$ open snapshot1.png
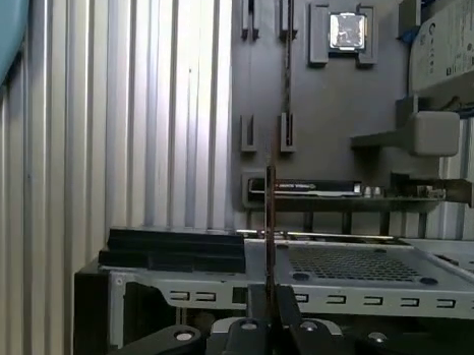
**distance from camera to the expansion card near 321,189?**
31.9 cm

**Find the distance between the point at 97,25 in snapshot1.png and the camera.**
38.8 cm

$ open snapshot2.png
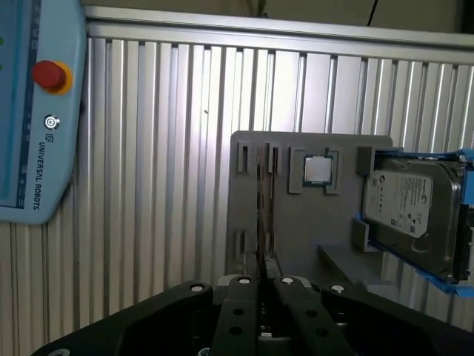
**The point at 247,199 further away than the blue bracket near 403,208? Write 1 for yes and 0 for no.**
1

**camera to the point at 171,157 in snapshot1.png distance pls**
39.6 cm

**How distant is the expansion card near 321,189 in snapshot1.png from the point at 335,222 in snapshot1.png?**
9.5 cm

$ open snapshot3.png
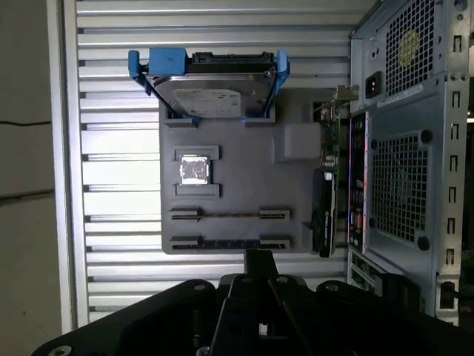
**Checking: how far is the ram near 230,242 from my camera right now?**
36.5 cm

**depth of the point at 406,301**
22.9 cm

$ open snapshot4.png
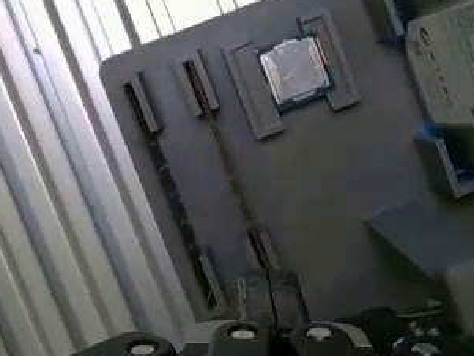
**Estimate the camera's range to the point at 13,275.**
38.1 cm

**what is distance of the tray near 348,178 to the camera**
37.0 cm

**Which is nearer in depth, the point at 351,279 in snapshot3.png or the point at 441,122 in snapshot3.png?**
the point at 441,122 in snapshot3.png

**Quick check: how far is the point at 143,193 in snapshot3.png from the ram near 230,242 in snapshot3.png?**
12.7 cm

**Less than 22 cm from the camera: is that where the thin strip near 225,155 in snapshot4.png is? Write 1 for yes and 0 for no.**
0

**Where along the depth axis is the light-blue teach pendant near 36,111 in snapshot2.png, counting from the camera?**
32.7 cm

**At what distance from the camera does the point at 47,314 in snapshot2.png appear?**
38.9 cm

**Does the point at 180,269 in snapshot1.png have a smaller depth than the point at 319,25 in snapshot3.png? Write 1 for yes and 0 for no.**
1

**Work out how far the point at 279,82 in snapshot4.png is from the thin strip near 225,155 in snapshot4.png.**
5.2 cm

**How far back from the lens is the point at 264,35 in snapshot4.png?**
35.4 cm

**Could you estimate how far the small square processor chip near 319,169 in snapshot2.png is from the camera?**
35.6 cm

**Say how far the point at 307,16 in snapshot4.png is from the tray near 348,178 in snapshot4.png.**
9.8 cm

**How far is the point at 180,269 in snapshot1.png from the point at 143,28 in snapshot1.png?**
25.4 cm

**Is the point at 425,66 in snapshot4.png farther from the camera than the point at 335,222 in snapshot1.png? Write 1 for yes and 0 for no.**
0

